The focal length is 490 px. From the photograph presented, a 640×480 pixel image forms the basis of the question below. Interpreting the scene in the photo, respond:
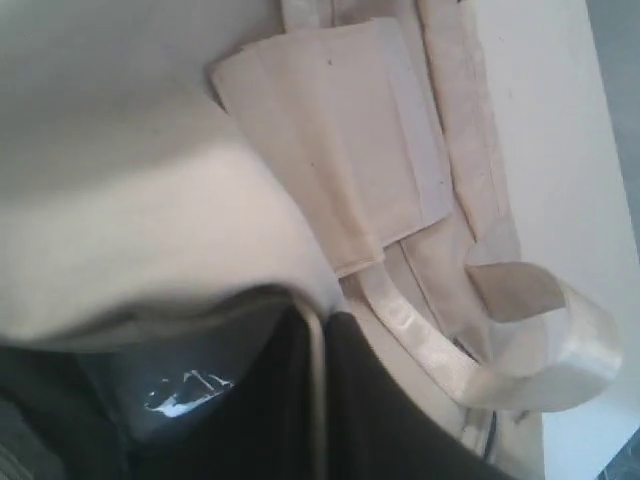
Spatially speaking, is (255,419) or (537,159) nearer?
(255,419)

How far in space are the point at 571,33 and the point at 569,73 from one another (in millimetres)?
36

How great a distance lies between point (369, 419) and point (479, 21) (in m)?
0.40

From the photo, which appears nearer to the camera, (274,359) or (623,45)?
(274,359)

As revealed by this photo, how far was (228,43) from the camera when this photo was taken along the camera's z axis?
0.809 feet

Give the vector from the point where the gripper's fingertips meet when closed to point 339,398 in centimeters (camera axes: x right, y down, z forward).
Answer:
(0.4, -0.2, -3.6)

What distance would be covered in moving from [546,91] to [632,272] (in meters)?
0.24

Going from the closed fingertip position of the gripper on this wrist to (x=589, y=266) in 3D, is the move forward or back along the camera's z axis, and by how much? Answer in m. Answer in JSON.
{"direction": "forward", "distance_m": 0.387}

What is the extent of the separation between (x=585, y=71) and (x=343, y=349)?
0.48 metres

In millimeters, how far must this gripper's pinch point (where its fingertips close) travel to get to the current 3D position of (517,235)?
351

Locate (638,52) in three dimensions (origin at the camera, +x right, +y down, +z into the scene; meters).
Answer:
(0.329, -0.174, 0.512)

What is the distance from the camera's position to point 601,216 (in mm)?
509

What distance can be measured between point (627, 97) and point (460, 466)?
599 mm

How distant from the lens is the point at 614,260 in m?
0.53

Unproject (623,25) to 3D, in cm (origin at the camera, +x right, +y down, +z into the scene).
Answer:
(31.2, -20.1, 51.0)

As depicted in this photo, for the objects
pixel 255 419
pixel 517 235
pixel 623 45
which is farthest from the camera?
pixel 623 45

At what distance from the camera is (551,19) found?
0.44 metres

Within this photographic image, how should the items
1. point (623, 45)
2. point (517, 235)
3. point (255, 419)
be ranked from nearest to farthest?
point (255, 419), point (517, 235), point (623, 45)

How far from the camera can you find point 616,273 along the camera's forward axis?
531 mm

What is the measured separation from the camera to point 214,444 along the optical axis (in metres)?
0.07

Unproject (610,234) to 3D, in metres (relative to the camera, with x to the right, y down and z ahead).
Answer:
(0.304, 0.014, 0.519)

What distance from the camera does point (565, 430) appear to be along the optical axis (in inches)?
20.14

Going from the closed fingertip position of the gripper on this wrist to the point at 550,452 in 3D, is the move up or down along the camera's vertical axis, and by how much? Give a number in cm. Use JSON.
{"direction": "down", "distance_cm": 20.1}

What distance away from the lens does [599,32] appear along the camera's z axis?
1.746 feet

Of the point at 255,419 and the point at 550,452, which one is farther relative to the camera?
the point at 550,452

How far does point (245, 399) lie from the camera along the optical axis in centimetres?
7.8
